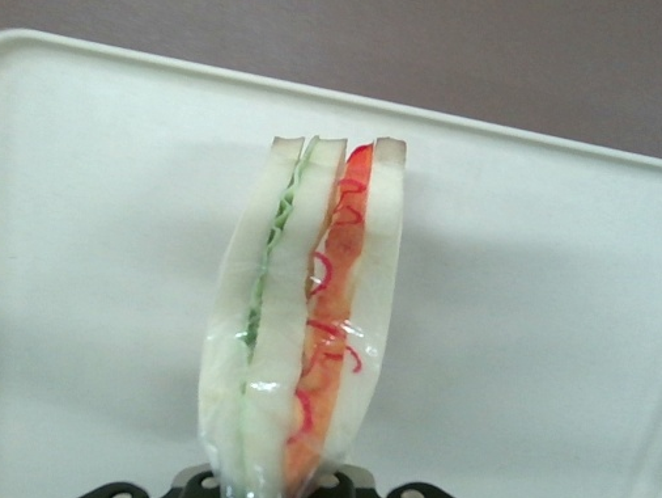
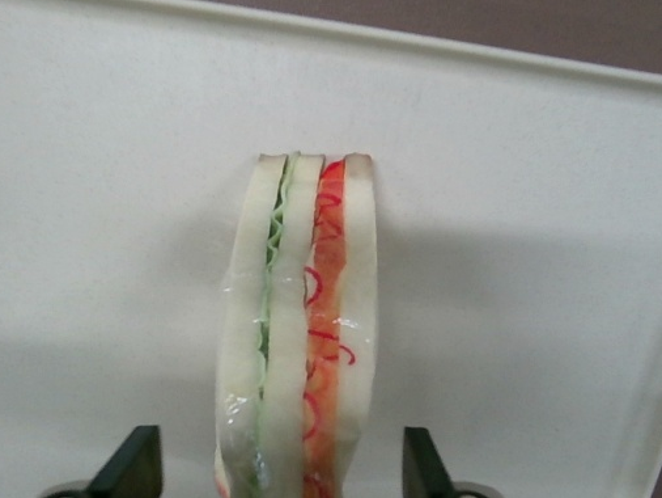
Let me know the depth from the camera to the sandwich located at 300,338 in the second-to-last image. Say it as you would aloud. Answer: Eleven centimetres
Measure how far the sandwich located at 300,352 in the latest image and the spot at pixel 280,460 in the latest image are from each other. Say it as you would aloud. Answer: Three centimetres
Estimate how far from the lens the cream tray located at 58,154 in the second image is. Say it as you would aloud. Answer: Twenty-one centimetres
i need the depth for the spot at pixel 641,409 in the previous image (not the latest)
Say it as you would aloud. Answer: Twenty-seven centimetres
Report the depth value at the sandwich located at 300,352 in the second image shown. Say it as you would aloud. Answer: Fourteen centimetres
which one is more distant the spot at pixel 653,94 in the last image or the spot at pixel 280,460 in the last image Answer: The spot at pixel 653,94 in the last image
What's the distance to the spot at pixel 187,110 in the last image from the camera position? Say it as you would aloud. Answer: Twenty-one centimetres
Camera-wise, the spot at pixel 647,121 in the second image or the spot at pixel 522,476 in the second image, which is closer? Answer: The spot at pixel 647,121 in the second image
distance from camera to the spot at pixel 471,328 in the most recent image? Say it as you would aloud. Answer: Twenty-three centimetres
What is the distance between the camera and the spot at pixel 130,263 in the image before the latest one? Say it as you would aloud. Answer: Twenty-four centimetres
